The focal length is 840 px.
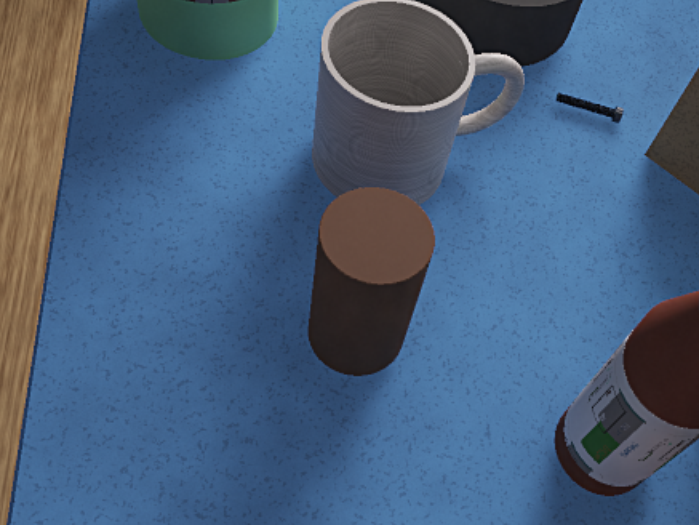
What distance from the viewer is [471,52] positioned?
39.5cm

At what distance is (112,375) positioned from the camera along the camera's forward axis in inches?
15.01

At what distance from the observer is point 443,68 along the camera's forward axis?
0.42 m

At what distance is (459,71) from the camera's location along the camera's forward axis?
1.342ft

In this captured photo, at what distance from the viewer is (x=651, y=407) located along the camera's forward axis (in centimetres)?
29.4

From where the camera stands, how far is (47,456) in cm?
36.1

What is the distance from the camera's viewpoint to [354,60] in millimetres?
434
